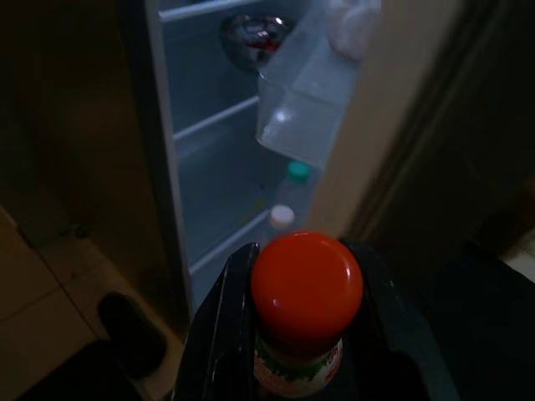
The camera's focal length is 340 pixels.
grip width for the red cap: 2.5 centimetres.
the red cap depth from viewpoint: 7.4 centimetres.
